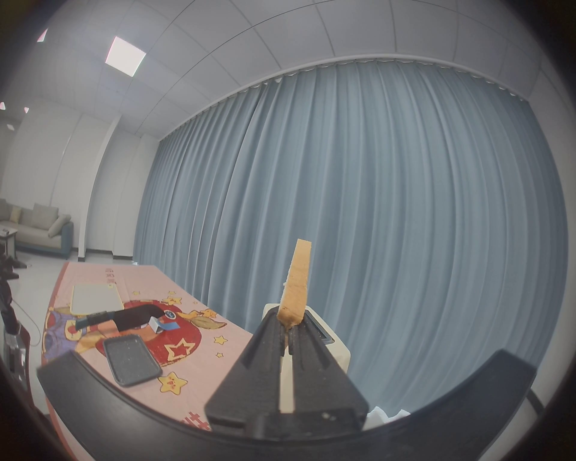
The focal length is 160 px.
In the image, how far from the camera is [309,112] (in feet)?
3.349

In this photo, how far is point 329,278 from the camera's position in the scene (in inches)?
33.66

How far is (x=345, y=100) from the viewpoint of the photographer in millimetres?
957

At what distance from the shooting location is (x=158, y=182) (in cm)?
222.5

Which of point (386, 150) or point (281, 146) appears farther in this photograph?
point (281, 146)

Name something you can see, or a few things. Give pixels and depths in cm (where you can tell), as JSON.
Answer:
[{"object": "toaster", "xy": [326, 342]}, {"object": "bread", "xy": [296, 282], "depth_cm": 8.9}]

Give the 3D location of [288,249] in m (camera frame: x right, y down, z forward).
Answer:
(0.002, 0.114, 0.952)

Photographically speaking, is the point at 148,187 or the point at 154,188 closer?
the point at 154,188

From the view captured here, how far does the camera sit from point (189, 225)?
150.8cm

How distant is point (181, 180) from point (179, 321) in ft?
6.459

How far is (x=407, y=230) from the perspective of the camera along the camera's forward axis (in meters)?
0.703

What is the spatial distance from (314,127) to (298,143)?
0.585ft

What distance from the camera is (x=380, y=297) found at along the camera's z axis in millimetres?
707

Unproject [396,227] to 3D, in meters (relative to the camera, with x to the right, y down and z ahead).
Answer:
(0.571, -0.014, 0.721)

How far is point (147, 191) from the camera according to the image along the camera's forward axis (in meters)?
2.459

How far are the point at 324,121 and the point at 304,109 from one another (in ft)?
0.797

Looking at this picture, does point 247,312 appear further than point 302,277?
Yes

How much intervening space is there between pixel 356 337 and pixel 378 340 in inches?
5.04
